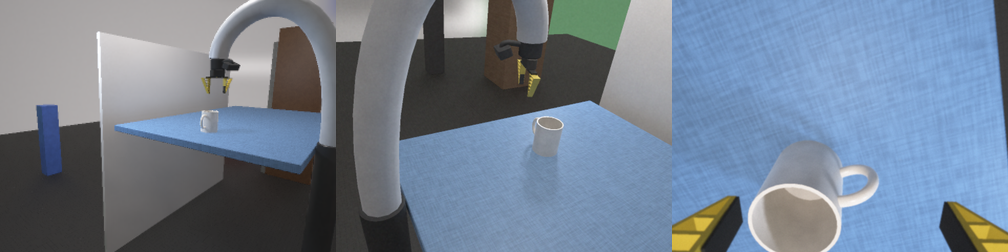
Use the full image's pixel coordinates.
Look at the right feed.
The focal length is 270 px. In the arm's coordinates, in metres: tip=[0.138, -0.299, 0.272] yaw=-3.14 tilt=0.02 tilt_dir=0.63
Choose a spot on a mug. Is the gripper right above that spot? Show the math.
Mug: pixel (801, 210)
Going straight down, the gripper lands at: (845, 106)
Error right in the picture ≈ -0.045 m
Error up in the picture ≈ -0.111 m
Picture right, in the arm's axes = (cos(yaw), sin(yaw)) = (cos(-3.14), sin(-3.14)) = (-1.000, -0.002)
Picture up, in the arm's axes = (-sin(yaw), cos(yaw)) = (0.002, -1.000)
Move = error right * picture right + error up * picture up = -0.045 * (-1.000, -0.002) + (-0.111) * (0.002, -1.000) = (0.045, 0.111) m
New position = tip + move = (0.138, -0.299) + (0.045, 0.111) = (0.183, -0.188) m
Distance to move = sqrt(0.045^2 + 0.111^2) = 0.120 m
Lined up (within 0.02 m)? 0.120 >= 0.02, so no
